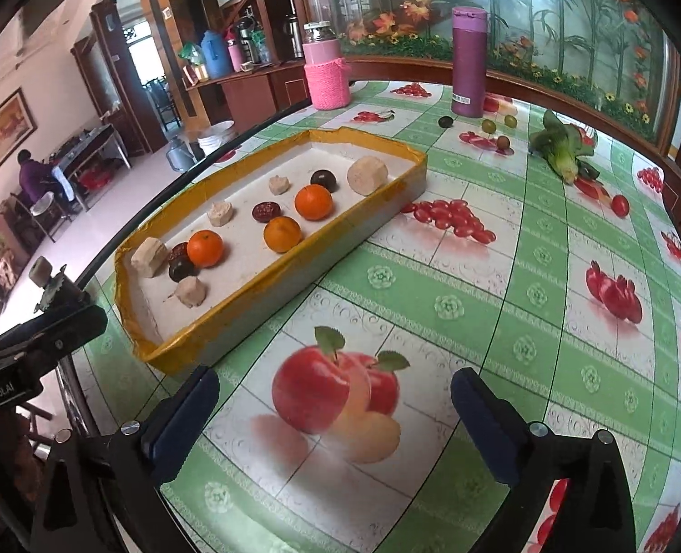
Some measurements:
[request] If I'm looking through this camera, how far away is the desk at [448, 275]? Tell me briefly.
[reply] Close to 8.2 inches.
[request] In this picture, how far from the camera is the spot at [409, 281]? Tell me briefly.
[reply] About 8.3 inches from the camera.
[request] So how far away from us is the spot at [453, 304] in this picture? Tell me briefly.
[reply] Roughly 7.6 inches from the viewpoint.
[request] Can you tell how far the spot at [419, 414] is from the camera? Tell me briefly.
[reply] Maybe 5.9 inches.
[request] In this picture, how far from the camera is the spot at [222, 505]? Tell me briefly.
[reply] Its depth is about 4.7 inches.
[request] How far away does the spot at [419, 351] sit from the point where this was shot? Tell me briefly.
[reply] Maybe 6.9 inches.
